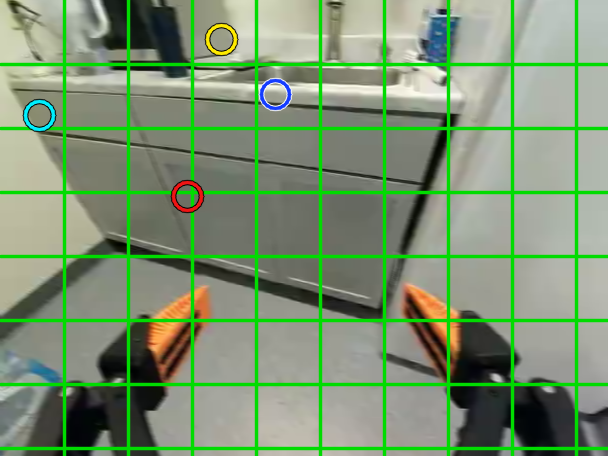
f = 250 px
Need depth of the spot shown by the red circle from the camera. roughly 991 millimetres
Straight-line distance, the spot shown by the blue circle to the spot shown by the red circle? roughly 564 millimetres
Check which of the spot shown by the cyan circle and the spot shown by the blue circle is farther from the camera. the spot shown by the cyan circle
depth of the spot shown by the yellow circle roughly 1092 millimetres
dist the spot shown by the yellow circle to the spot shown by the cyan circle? roughly 809 millimetres
